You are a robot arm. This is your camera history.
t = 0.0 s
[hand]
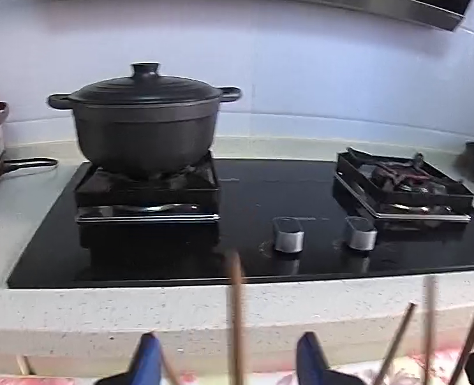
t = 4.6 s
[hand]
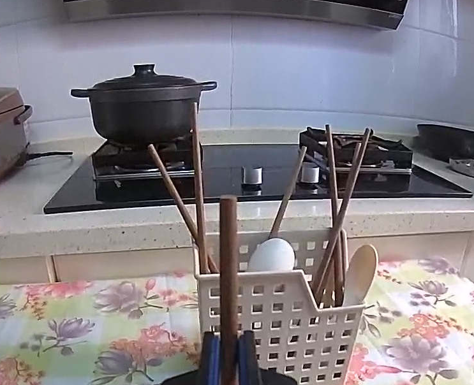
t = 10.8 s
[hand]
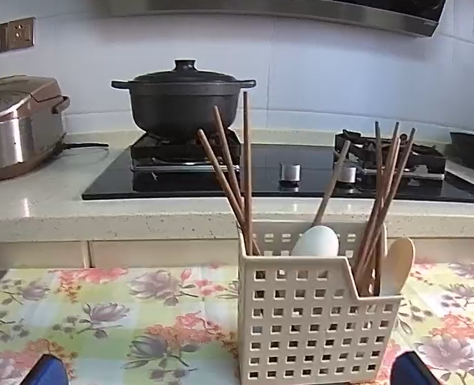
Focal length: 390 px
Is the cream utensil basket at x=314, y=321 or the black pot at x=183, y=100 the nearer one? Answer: The cream utensil basket sits closer.
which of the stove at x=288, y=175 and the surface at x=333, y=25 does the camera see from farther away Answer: I think the surface at x=333, y=25.
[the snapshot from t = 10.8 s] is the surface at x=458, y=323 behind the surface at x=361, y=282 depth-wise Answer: Yes
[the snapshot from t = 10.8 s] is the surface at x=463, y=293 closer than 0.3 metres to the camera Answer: No
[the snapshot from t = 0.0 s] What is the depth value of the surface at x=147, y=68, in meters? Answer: It's roughly 0.572 metres from the lens.
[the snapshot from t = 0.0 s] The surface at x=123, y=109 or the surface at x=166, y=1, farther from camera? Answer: The surface at x=166, y=1, by depth.
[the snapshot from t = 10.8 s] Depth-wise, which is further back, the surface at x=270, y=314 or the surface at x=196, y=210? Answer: The surface at x=196, y=210, it's more distant.
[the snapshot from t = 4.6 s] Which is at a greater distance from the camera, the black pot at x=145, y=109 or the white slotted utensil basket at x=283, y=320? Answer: The black pot is the farther one.
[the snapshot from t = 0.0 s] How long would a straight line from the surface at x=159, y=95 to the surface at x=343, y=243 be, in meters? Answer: It comes to 0.325 metres.
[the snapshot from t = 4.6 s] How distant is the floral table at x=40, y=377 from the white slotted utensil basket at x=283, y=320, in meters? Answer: approx 0.275 metres
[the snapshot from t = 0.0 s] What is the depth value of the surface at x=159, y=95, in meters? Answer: It's roughly 0.519 metres from the lens.
